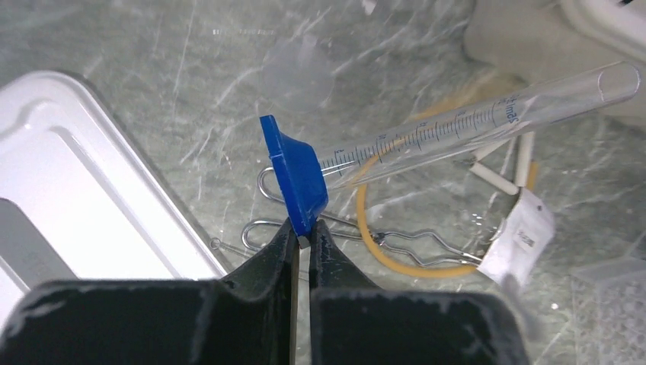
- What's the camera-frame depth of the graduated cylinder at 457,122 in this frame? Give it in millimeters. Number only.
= 155
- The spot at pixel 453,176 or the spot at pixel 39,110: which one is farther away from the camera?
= spot at pixel 453,176
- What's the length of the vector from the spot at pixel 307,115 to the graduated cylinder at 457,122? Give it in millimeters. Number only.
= 159
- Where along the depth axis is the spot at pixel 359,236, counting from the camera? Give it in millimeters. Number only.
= 310
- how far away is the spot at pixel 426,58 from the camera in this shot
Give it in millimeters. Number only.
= 300
